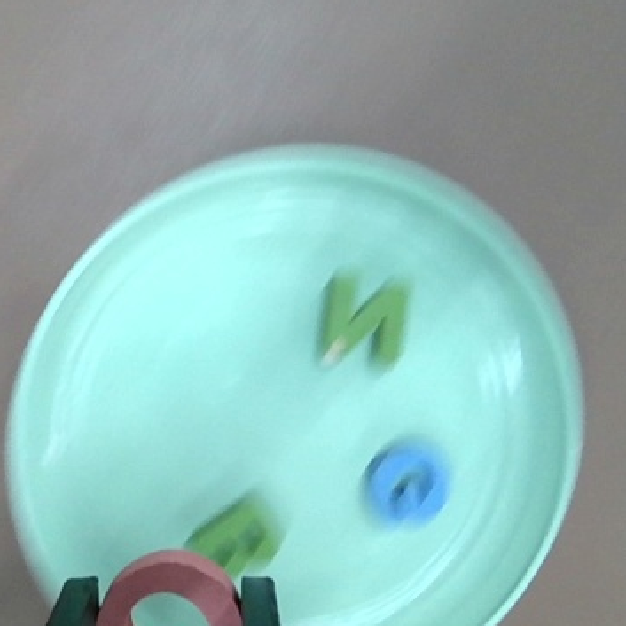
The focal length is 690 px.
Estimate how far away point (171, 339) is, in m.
0.250
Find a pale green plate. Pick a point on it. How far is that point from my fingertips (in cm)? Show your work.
Where the fingertips would meet: at (168, 614), depth ≈ 16.4 cm
Pale green plate: at (176, 382), depth ≈ 25.2 cm
Ahead = object depth - fingertip depth = 25.2 - 16.4 = 8.8 cm
Right of the fingertips ≈ -0.3 cm
Down from the fingertips ≈ -5.3 cm
Distance = sqrt(ahead^2 + right^2 + down^2) = sqrt(8.8^2 + (-0.3)^2 + (-5.3)^2) = 10.3 cm
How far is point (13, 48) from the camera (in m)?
0.234
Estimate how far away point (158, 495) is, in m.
0.257
